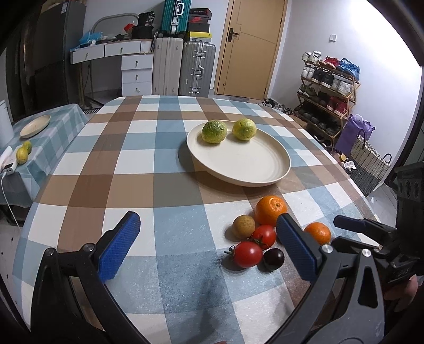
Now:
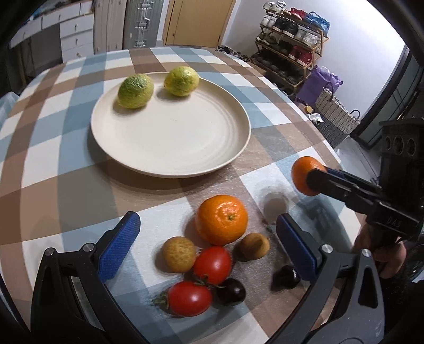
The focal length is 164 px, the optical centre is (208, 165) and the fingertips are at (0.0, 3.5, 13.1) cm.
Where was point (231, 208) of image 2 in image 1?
[278, 201]
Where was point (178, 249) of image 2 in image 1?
[246, 218]
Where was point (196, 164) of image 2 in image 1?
[255, 181]
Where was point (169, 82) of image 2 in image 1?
[237, 129]
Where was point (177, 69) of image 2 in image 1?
[242, 120]
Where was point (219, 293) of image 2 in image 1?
[266, 256]
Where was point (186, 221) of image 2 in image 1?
[247, 212]
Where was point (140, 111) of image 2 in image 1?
[216, 146]
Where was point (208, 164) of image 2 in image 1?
[262, 181]
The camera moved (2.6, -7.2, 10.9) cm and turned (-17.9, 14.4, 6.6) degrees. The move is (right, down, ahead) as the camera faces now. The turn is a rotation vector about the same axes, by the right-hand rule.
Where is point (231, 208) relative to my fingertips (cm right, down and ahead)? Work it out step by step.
In image 1: (278, 201)
Lens distortion: small
Corrected for the turn = (278, 201) rotated by (17.9, -14.4, -6.6) degrees = (233, 143)
Shift in y = 143 - 208 = -65 px
Pixels from centre = 143 - 165 = -22 px
Depth = (focal length * move down - pixels from centre * move ahead) / shift = (164 * (-7.2) - (-22) * 10.9) / (-65) = (-1180.8 - (-239.8)) / (-65) = -941 / (-65) = 14.5 cm
Right of the camera = (x - centre x) * depth / focal length = (231 - 208) * 14.5 / 164 = 2.0 cm
Down from the camera = (y - centre y) * depth / focal length = (208 - 165) * 14.5 / 164 = 3.8 cm
Offset = (right, down, depth) - fingertips = (2.0, 3.8, 14.5) - (0.0, 3.5, 13.1) = (2.0, 0.3, 1.4) cm
Between the fingers? maybe
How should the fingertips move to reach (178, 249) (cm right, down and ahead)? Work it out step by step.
In image 1: (246, 218)
Lens distortion: large, but it has little effect on this depth
Corrected for the turn = (246, 218) rotated by (17.9, -14.4, -6.6) degrees = (206, 162)
Shift in y = 162 - 249 = -87 px
Pixels from centre = 162 - 165 = -3 px
Depth = (focal length * move down - pixels from centre * move ahead) / shift = (164 * (-7.2) - (-3) * 10.9) / (-87) = (-1180.8 - (-32.7)) / (-87) = -1148.1 / (-87) = 13.2 cm
Right of the camera ~ -2.7 cm
Down from the camera ~ 7.6 cm
Offset = (right, down, depth) - fingertips = (-2.7, 7.6, 13.2) - (0.0, 3.5, 13.1) = (-2.7, 4.1, 0.1) cm
Between the fingers? no
